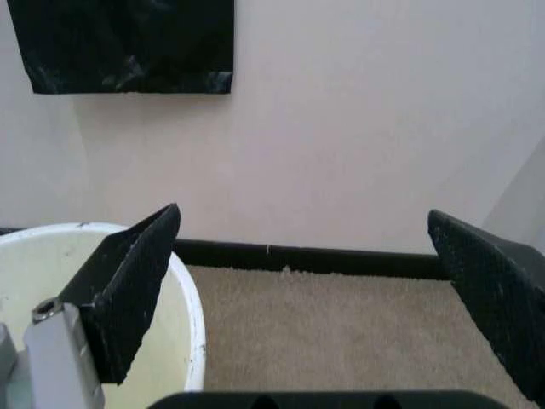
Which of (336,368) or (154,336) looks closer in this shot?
(154,336)

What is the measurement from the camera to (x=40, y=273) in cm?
26.4

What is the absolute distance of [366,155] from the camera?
0.555 m

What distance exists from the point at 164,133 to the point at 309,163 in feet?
0.962

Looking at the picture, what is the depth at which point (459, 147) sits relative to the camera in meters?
0.545

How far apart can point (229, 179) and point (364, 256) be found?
1.097 feet

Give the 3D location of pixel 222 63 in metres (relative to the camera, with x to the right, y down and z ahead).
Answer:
(-0.079, -0.186, 0.482)

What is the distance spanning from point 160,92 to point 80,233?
27.0 cm

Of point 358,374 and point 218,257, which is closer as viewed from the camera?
point 358,374

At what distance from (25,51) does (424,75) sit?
0.660 m

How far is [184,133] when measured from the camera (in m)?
0.546

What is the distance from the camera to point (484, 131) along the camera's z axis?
53.1 centimetres

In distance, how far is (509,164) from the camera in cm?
55.4

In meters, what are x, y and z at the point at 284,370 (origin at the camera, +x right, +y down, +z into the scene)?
(0.030, 0.218, 0.484)

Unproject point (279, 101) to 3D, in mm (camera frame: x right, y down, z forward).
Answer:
(22, -146, 521)

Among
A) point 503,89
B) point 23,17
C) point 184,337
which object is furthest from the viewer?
point 503,89

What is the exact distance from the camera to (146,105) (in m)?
0.527

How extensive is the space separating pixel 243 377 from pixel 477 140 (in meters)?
0.561

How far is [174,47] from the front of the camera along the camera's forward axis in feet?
1.489

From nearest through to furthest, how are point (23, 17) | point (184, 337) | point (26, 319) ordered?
1. point (184, 337)
2. point (26, 319)
3. point (23, 17)

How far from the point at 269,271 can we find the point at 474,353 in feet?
1.402

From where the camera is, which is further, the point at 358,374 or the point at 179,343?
the point at 358,374

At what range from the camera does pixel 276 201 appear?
59.8 cm
